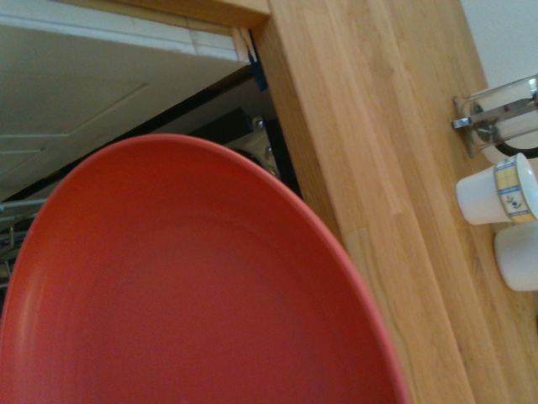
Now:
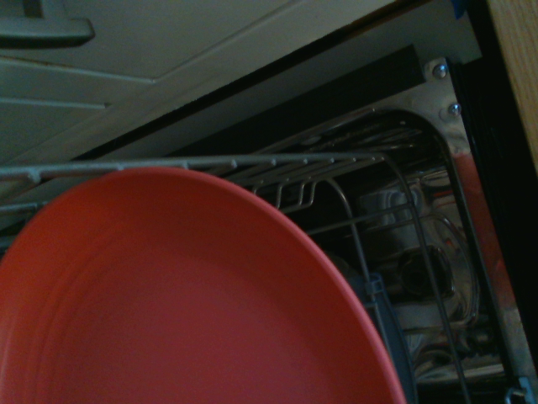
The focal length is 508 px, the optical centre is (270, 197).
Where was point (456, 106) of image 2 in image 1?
[270, 149]
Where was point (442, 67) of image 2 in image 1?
[260, 122]
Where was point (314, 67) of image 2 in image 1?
[187, 120]
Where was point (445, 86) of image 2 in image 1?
[263, 135]
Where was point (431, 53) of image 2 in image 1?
[252, 113]
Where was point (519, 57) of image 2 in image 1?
[286, 121]
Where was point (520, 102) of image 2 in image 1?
[290, 150]
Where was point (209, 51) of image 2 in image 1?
[95, 120]
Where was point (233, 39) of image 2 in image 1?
[107, 113]
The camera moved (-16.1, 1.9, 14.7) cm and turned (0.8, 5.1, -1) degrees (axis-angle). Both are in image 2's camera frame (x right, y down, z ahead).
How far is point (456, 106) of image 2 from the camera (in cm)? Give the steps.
In image 1: (270, 149)
Lens distortion: small
With the camera's turn undone = (270, 149) rotated by (-0.8, -5.1, 1) degrees = (225, 156)
Parallax in x = 225 - 456 = -231 px
Pixels from centre = 225 - 270 = -45 px
Depth = (focal length × move right - pixels from centre × move ahead) / parallax = (508 × (-16.1) - (-45) × 14.7) / (-231) = (-8178.8 - (-661.5)) / (-231) = -7517.3 / (-231) = 32.5 cm
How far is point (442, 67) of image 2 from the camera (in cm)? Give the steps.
In image 1: (260, 122)
Lens distortion: small
With the camera's turn undone = (260, 122) rotated by (-0.8, -5.1, 1) degrees = (216, 128)
Parallax in x = 216 - 442 = -226 px
Pixels from centre = 216 - 270 = -54 px
Depth = (focal length × move right - pixels from centre × move ahead) / parallax = (508 × (-16.1) - (-54) × 14.7) / (-226) = (-8178.8 - (-793.8)) / (-226) = -7385 / (-226) = 32.7 cm
